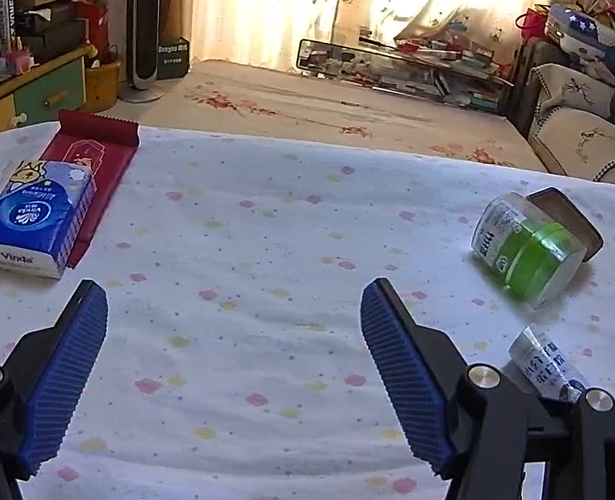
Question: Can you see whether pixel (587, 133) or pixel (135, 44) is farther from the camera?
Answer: When pixel (587, 133) and pixel (135, 44) are compared by camera distance, the farther is pixel (135, 44).

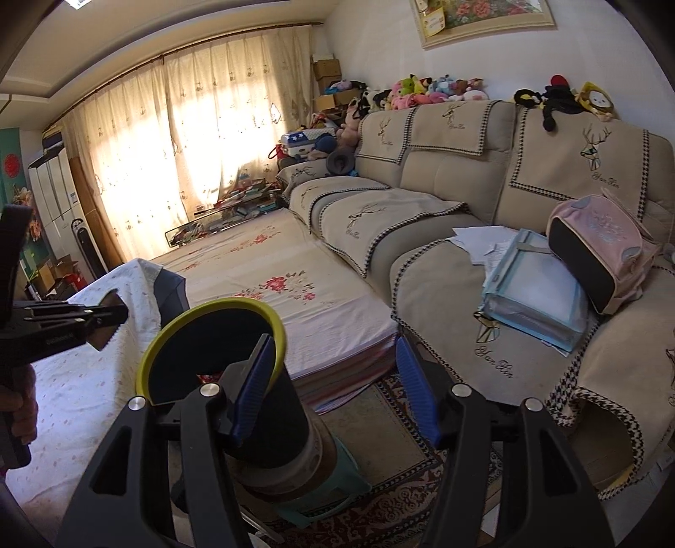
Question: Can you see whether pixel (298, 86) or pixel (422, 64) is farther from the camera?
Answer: When pixel (298, 86) and pixel (422, 64) are compared by camera distance, the farther is pixel (298, 86).

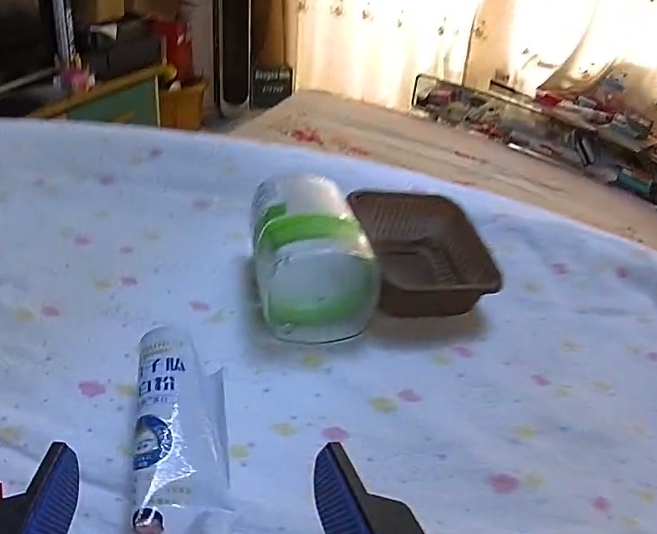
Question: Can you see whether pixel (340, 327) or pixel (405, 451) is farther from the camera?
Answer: When pixel (340, 327) and pixel (405, 451) are compared by camera distance, the farther is pixel (340, 327).

